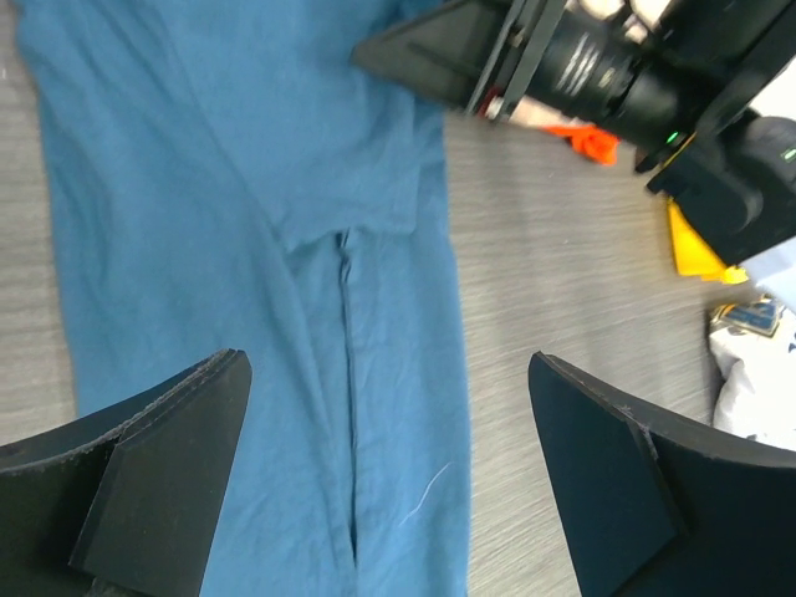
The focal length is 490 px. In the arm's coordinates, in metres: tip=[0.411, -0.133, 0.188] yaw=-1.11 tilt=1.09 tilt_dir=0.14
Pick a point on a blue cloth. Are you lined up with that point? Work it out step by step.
Blue cloth: at (250, 195)
Going straight down, the gripper lands at: (247, 360)
Offset right in the image ~ -0.004 m
Offset up in the image ~ 0.096 m
Image right, in the arm's axes = (cos(yaw), sin(yaw)) = (cos(-1.11), sin(-1.11)) = (0.445, -0.896)
Image up, in the arm's axes = (-sin(yaw), cos(yaw)) = (0.896, 0.445)
Move = offset right * image right + offset up * image up = -0.004 * (0.445, -0.896) + 0.096 * (0.896, 0.445) = (0.084, 0.046) m
New position = tip + move = (0.411, -0.133) + (0.084, 0.046) = (0.495, -0.087) m
Length of the move = sqrt(0.084**2 + 0.046**2) = 0.096 m
Lined up (within 0.02 m)? 0.096 >= 0.02, so no
